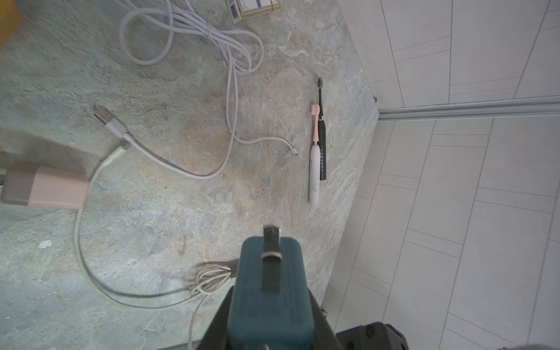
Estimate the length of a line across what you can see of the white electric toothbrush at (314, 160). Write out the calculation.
Actual size ≈ 21.6 cm
Opposite edges: (314, 204), (316, 104)
Size in the image = √((316 − 314)² + (204 − 104)²) = 100 px
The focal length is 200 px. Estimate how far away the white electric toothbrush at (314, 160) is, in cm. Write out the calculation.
Distance from the camera = focal length × actual size ÷ size in the image = 200 × 21.6 ÷ 100 = 43.2 cm
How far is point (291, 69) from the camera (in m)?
0.36
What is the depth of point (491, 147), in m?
0.54
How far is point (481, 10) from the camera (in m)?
0.38
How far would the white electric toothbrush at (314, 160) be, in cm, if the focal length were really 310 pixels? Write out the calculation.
Distance from the camera = focal length × actual size ÷ size in the image = 310 × 21.6 ÷ 100 = 67.0 cm
